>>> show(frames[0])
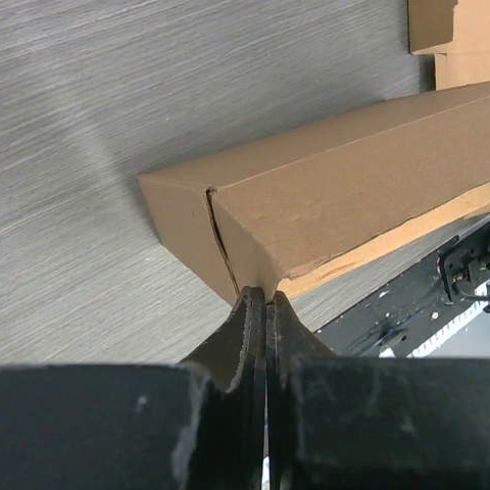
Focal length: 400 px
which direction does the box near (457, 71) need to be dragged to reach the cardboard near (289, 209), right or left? left
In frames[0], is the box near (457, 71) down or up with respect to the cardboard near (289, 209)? up
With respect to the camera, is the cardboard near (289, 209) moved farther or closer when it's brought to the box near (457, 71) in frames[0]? farther
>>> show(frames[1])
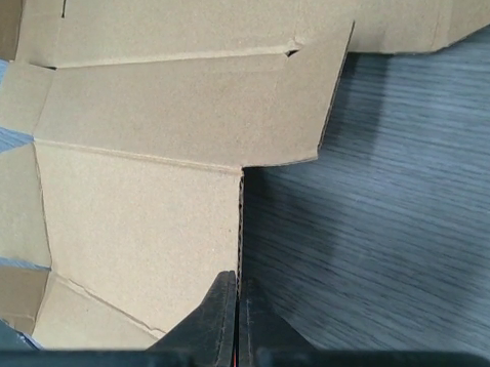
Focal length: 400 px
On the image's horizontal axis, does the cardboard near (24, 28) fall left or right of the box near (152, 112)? left
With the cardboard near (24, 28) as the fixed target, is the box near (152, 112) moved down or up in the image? up
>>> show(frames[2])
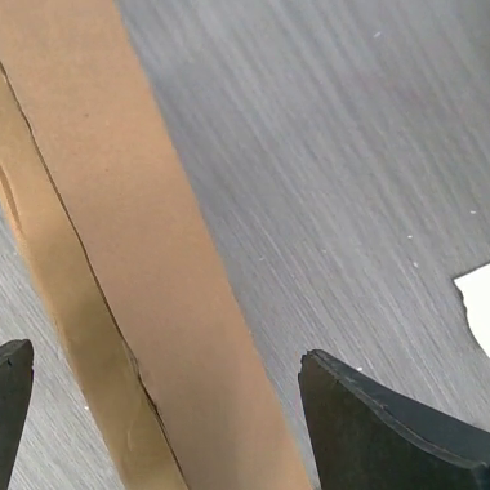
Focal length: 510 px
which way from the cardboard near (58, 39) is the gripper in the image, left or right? right
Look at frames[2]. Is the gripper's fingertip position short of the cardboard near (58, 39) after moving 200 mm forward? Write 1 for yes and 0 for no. 0
